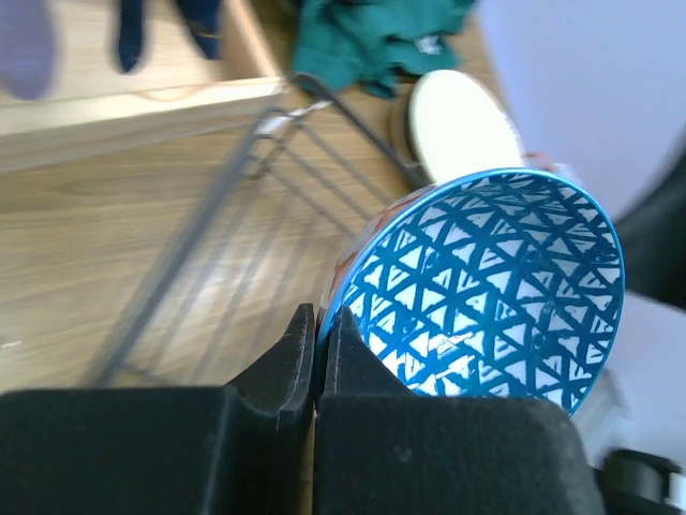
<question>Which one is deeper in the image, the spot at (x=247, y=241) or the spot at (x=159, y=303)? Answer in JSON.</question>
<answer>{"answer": "spot at (x=247, y=241)"}</answer>
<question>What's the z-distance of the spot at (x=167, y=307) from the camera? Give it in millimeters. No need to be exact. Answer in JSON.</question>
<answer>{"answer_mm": 307}</answer>
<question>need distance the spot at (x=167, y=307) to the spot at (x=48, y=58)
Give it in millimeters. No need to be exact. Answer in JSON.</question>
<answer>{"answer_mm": 178}</answer>
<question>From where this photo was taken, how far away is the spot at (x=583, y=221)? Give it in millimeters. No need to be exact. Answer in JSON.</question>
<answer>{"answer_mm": 145}</answer>
